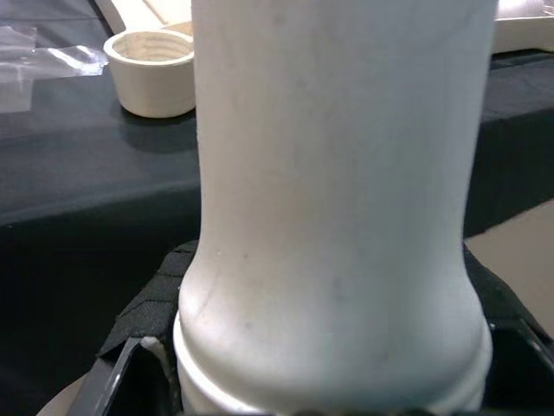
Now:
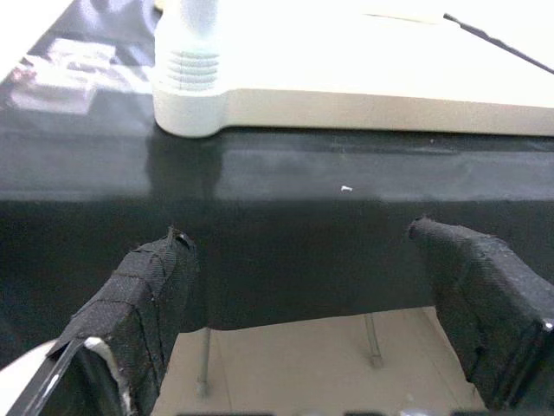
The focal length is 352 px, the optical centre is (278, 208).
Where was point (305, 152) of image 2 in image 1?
hidden
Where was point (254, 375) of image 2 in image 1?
hidden
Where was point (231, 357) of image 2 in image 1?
hidden
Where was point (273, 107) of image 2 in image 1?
hidden
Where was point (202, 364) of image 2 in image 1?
hidden
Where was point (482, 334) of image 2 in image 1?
on the gripper
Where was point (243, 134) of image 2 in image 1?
hidden
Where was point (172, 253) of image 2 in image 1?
on the gripper
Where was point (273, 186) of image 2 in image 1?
hidden
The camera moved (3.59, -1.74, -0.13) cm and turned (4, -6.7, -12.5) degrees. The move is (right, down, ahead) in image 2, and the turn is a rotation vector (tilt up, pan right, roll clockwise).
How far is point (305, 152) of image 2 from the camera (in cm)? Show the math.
Same point in image 1: hidden, so can't triangulate
Depth ~ 25.3 cm
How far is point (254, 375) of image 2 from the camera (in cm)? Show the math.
Same point in image 1: hidden, so can't triangulate
Depth ~ 80.9 cm
